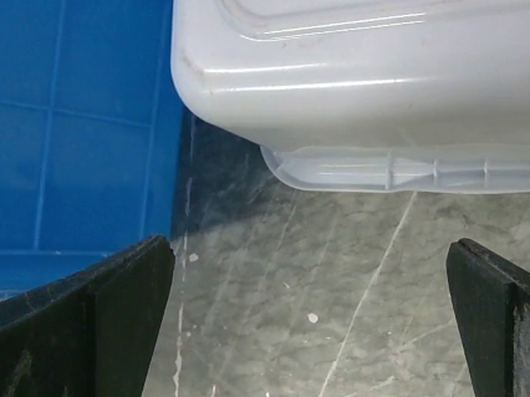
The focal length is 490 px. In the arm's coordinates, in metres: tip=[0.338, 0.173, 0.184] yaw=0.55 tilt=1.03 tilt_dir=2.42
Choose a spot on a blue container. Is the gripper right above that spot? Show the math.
Blue container: at (29, 154)
Where the gripper would land: (446, 236)
Gap right in the picture ≈ -0.165 m
Gap up in the picture ≈ 0.039 m
Picture right, in the arm's axes = (cos(yaw), sin(yaw)) = (cos(0.55), sin(0.55)) = (0.853, 0.523)
Picture up, in the arm's axes = (-sin(yaw), cos(yaw)) = (-0.523, 0.853)
Move = gap right × picture right + gap up × picture up = -0.165 × (0.853, 0.523) + 0.039 × (-0.523, 0.853) = (-0.161, -0.053) m
New position = tip + move = (0.338, 0.173) + (-0.161, -0.053) = (0.177, 0.120) m
Length of the move = √((-0.161)² + (-0.053)²) = 0.169 m
Lined up (within 0.02 m)? 0.169 ≥ 0.02, so no
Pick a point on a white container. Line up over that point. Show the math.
White container: at (416, 41)
Where the gripper would land: (446, 236)
Gap right in the picture ≈ 0.023 m, ignoring height (the point only appears left of the landing spot because of the viewpoint)
Gap up in the picture ≈ 0.069 m
Picture right, in the arm's axes = (cos(yaw), sin(yaw)) = (cos(0.55), sin(0.55)) = (0.853, 0.523)
Picture up, in the arm's axes = (-sin(yaw), cos(yaw)) = (-0.523, 0.853)
Move = gap right × picture right + gap up × picture up = 0.023 × (0.853, 0.523) + 0.069 × (-0.523, 0.853) = (-0.016, 0.071) m
New position = tip + move = (0.338, 0.173) + (-0.016, 0.071) = (0.322, 0.244) m
Length of the move = √((-0.016)² + 0.071²) = 0.073 m
Lined up to begin with (within 0.02 m)? 0.073 ≥ 0.02, so no
